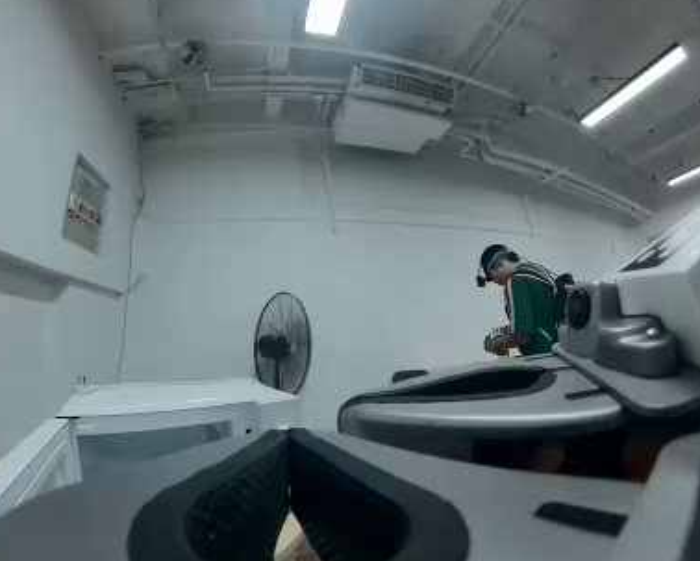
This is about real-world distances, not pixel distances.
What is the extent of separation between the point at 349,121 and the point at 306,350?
1.891m

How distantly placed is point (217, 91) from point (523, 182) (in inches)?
141.61

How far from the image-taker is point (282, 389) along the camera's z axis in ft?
6.184

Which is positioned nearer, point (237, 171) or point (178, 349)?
point (178, 349)

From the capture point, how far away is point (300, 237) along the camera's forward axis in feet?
7.643

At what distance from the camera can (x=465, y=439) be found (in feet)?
0.286

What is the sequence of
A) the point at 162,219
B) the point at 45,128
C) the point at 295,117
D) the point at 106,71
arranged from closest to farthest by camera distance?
the point at 45,128
the point at 106,71
the point at 162,219
the point at 295,117

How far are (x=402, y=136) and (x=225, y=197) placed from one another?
1.684m

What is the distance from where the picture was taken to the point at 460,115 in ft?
8.169

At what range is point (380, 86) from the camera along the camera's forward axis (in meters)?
1.926

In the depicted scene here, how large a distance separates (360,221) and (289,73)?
1.393 m

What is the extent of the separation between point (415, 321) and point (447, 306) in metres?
0.367

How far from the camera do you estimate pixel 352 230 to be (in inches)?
98.15

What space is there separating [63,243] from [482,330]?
334.6 centimetres

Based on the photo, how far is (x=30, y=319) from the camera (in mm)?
830

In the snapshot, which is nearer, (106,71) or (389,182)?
(106,71)

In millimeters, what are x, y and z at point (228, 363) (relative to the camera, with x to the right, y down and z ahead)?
(-905, 647, 1939)

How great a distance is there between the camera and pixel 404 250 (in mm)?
2611

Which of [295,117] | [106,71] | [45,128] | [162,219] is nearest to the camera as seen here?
[45,128]

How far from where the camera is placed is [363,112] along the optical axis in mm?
2108

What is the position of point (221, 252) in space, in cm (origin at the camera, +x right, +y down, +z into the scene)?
(-102.8, -23.3, 208.8)

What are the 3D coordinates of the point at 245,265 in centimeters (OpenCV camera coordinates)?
(-83.1, -12.3, 213.1)

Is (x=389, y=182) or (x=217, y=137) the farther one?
(x=389, y=182)
